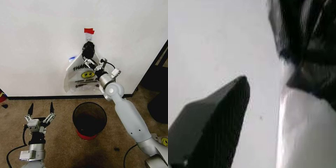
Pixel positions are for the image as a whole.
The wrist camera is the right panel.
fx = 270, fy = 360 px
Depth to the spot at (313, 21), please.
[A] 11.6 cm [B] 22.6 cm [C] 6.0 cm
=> A
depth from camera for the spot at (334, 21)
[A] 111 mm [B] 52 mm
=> A
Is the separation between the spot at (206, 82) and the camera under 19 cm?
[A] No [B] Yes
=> A
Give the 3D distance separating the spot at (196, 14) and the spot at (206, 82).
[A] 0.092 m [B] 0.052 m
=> B
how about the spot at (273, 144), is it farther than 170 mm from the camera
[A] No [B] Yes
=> B
